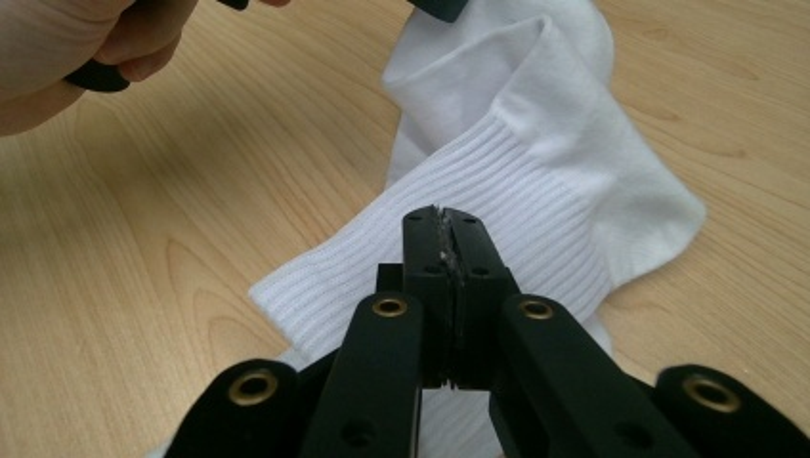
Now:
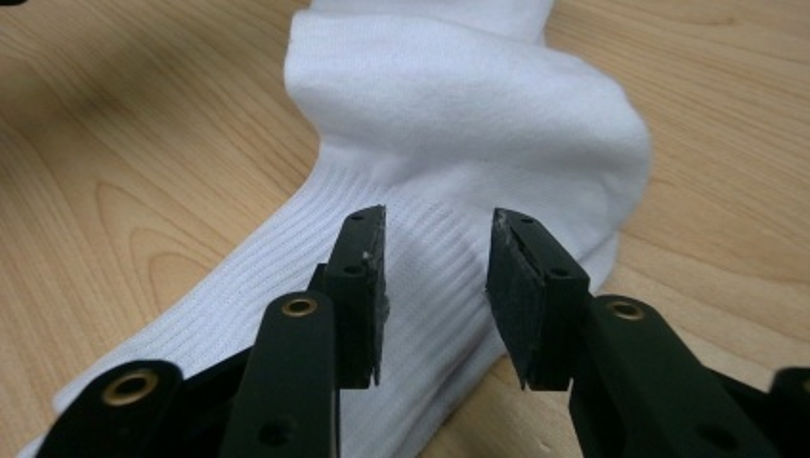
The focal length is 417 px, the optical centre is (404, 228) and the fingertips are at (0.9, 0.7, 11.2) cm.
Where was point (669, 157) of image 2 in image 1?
[670, 285]
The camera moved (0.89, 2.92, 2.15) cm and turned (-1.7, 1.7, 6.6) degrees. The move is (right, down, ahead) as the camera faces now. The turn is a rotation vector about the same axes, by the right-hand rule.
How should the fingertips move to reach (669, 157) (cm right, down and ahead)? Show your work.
Match in image 1: (670, 285)
Lens distortion: small
Without the rotation = (670, 285) rotated by (1.7, -1.7, -6.6) degrees = (656, 242)
Parallax in y = 242 - 157 = 85 px
Pixels from centre = 242 - 228 = 14 px
Depth = (focal length * move down - pixels from centre * move ahead) / parallax = (417 * 2.92 - 14 * 2.15) / 85 = (1217.64 - 30.1) / 85 = 1187.54 / 85 = 14.0 cm
Right of the camera = (x - centre x) * depth / focal length = (669 - 404) * 14.0 / 417 = 8.9 cm
Down from the camera = (y - centre y) * depth / focal length = (157 - 228) * 14.0 / 417 = -2.4 cm
From the fingertips = (right, down, depth) - fingertips = (8.9, -2.4, 14.0) - (0.9, 0.7, 11.2) = (8.0, -3.1, 2.8) cm
Between the fingers? no
